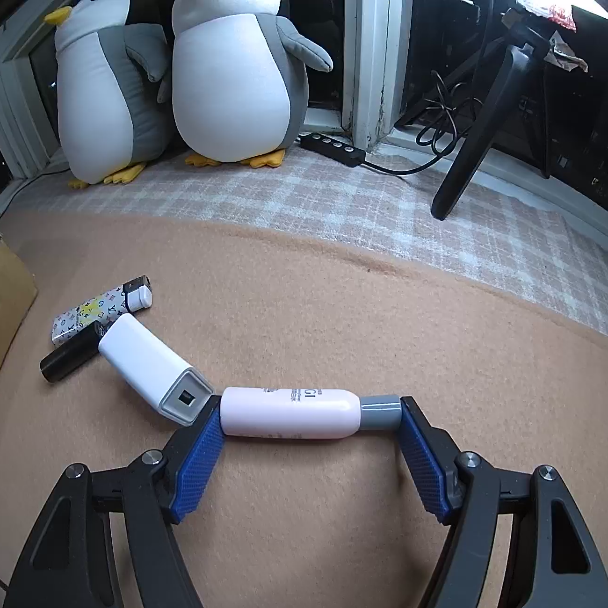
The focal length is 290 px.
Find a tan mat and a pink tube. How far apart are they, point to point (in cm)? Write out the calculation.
Tan mat: pixel (356, 327), depth: about 14.5 cm
Pink tube: pixel (290, 411), depth: about 10.5 cm
Offset in the image plane: about 4.4 cm
Depth offset = 14.5 - 10.5 = 4.0 cm
Straight-line distance = sqrt(offset in the image plane^2 + depth offset^2) = sqrt(4.4^2 + 4.0^2) = 5.9 cm
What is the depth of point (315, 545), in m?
0.094
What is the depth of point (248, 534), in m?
0.096
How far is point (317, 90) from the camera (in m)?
0.252
